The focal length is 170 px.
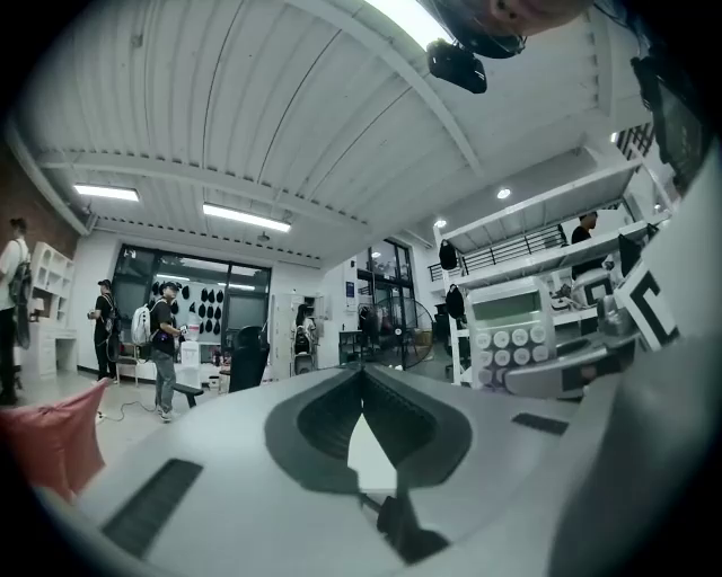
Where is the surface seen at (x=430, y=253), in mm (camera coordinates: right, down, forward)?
(3450, -1625, 8024)

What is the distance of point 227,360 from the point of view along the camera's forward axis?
2737 mm

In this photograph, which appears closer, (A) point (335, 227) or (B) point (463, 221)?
(A) point (335, 227)

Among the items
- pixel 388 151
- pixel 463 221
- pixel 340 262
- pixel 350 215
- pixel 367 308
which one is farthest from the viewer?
pixel 463 221

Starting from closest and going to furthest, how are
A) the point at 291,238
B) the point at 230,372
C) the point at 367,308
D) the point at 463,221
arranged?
the point at 230,372
the point at 291,238
the point at 367,308
the point at 463,221

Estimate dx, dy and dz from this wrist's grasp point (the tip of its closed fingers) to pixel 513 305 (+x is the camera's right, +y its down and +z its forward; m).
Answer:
(0.150, -0.032, 0.030)

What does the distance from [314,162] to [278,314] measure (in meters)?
2.636

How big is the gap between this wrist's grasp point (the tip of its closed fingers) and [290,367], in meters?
3.500

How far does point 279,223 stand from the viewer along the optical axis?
6.794 feet

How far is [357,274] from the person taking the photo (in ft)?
17.010

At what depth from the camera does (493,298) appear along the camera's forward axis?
154 mm

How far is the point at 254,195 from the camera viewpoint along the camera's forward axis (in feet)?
5.614

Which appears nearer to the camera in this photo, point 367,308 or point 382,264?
point 367,308

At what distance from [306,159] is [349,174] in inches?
20.96

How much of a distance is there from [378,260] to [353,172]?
467.2 cm

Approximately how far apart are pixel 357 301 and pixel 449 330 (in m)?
2.946

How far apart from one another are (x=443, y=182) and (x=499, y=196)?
5.225 metres

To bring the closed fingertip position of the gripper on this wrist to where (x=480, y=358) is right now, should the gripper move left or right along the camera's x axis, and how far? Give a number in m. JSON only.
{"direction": "right", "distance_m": 0.117}

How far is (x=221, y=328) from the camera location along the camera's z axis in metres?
2.828

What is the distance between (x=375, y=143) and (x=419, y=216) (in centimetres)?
119.1

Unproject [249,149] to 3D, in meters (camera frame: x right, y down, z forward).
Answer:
(-1.160, -1.427, 1.296)

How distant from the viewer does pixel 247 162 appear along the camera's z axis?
1.441 metres

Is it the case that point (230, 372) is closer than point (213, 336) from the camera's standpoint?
Yes

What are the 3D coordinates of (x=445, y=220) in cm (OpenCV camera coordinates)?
(336.1, -262.0, 615.3)

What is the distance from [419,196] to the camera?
217.6 centimetres

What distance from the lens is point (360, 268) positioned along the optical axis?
18.758ft

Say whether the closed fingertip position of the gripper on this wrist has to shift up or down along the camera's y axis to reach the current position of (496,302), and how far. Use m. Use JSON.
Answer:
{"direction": "up", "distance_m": 0.035}
